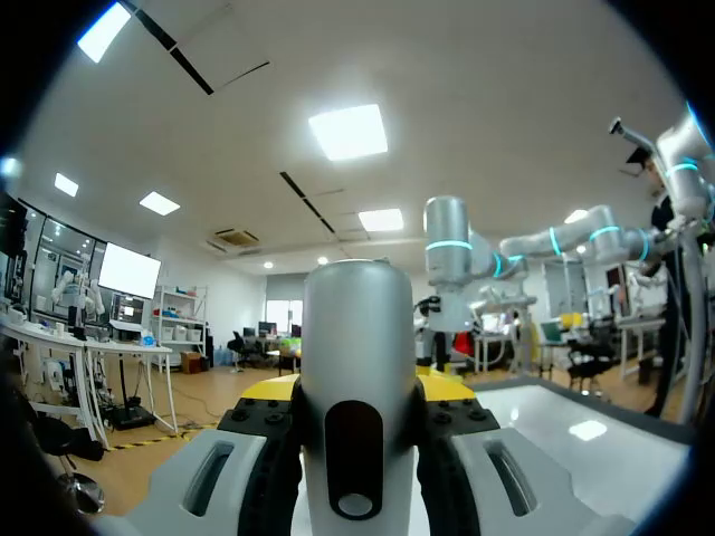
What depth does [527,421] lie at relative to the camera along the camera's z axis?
0.345 metres

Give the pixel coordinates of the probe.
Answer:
(359, 381)

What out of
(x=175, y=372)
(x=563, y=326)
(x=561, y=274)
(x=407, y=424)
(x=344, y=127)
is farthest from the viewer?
(x=561, y=274)

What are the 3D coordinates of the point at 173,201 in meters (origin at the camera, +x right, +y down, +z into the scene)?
(-2.727, -1.078, 2.473)

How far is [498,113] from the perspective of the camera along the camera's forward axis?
4.748 ft

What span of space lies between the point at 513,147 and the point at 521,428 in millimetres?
2542

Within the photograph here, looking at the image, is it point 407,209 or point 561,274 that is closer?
point 407,209

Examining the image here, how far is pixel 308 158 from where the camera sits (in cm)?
216.4

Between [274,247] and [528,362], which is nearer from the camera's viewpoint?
[528,362]

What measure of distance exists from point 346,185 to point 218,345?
4.405 metres

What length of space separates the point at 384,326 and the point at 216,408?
2.922m

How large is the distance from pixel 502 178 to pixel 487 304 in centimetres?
179.7

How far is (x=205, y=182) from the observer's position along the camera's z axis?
89.25 inches

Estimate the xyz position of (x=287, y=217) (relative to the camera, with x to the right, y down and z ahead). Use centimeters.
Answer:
(-113.2, -88.9, 335.9)

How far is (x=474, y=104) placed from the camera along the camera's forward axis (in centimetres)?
142.2

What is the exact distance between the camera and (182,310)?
12.298 ft

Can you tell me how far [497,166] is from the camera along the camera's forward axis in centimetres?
216.7

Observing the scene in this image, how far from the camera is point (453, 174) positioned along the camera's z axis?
241.1cm
